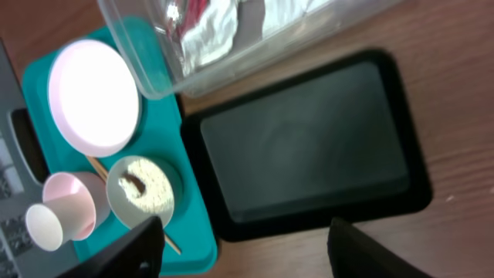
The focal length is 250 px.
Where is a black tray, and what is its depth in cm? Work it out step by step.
Pixel: (304, 150)
Endpoints: (199, 185), (412, 124)
Span in the image = √((412 - 199)² + (185 - 124)²) = 222 px
Physical span ≈ 28.2 cm
Depth = focal length · physical span / span in the image = 250 · 28.2 / 222 = 31.8 cm
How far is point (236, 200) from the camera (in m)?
0.380
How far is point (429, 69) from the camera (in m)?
0.282
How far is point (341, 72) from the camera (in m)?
0.308
